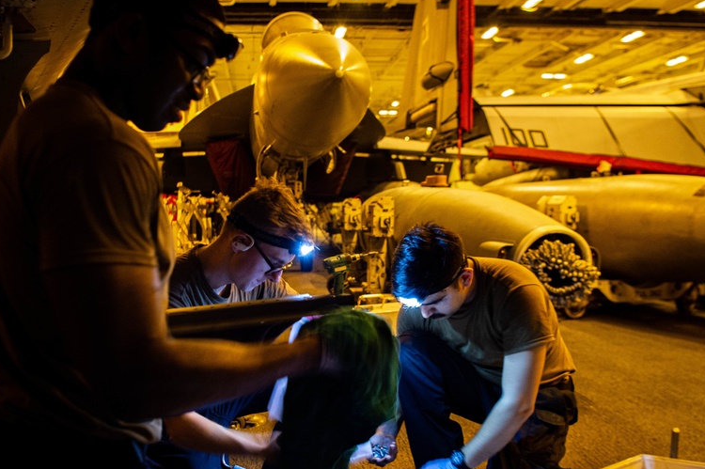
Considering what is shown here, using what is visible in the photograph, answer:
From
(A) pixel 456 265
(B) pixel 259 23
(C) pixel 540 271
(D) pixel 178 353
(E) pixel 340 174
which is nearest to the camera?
(D) pixel 178 353

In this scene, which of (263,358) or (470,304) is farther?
(470,304)

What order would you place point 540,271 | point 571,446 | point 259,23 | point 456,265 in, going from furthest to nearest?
point 259,23, point 540,271, point 571,446, point 456,265

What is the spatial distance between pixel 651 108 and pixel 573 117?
1112 millimetres

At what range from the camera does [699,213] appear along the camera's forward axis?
199 inches

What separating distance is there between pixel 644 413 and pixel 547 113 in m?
5.21

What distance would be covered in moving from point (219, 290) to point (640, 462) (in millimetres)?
1902

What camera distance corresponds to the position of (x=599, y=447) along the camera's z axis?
290cm

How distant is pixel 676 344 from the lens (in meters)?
5.08

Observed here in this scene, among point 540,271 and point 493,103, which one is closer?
point 540,271

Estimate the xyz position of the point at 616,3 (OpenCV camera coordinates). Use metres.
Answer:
(5.91, -5.17, 12.81)

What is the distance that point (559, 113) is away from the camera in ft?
25.4

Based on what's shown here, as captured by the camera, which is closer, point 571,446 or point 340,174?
point 571,446

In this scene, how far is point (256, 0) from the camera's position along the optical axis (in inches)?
472

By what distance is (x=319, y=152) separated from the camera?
5319mm

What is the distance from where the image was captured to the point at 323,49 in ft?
14.9

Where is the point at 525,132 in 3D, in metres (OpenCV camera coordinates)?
(2.30, -1.35, 7.51)

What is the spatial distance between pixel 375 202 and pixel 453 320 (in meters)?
3.06

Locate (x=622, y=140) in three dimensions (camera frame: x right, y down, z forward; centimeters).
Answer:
(353, -122, 739)

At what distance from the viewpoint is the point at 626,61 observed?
696 inches

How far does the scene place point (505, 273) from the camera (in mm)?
2183

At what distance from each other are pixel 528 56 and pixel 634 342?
14.0 m

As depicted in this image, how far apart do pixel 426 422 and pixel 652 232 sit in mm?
4083
